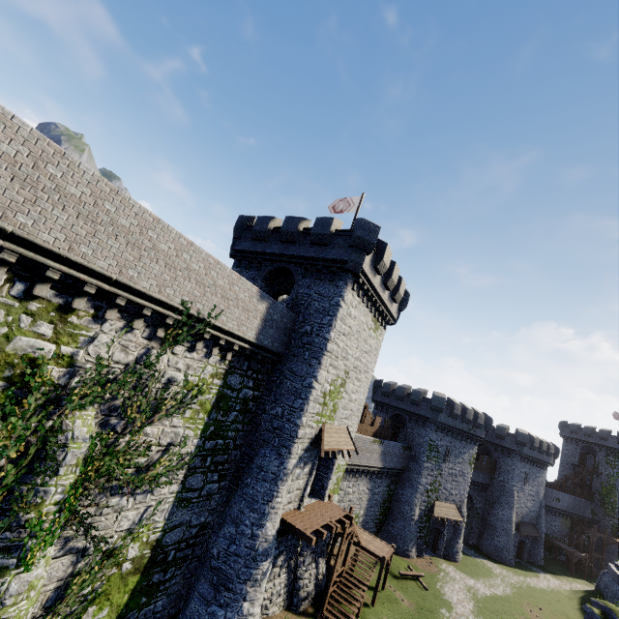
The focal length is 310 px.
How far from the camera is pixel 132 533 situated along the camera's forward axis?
41.4 feet

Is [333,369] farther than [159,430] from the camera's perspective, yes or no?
Yes

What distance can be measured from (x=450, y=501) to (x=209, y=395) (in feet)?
119

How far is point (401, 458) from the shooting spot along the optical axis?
115 feet

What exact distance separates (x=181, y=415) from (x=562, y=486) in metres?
68.7

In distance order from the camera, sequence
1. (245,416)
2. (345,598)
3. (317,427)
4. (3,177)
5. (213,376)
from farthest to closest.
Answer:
(345,598), (317,427), (245,416), (213,376), (3,177)

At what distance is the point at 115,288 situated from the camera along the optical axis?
10.1 metres

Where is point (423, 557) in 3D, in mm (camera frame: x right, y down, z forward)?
(12461, 27203, 33938)

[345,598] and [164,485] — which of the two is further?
[345,598]

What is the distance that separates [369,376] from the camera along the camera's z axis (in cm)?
2491

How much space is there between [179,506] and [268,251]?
15320mm

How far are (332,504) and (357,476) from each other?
9809 mm

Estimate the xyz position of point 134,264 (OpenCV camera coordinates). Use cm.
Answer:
(-583, -150, 1033)

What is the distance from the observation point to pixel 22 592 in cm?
873

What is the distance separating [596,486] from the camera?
186ft

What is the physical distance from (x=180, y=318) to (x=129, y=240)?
348 cm

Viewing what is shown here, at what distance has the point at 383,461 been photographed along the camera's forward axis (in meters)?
32.3

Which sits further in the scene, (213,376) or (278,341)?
(278,341)

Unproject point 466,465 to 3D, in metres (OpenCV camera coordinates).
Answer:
(19.66, 19.54, 38.72)

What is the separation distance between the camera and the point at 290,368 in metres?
18.1

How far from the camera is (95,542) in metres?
11.1

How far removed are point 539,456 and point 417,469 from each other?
26.0 metres

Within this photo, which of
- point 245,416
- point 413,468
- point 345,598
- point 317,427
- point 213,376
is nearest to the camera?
point 213,376
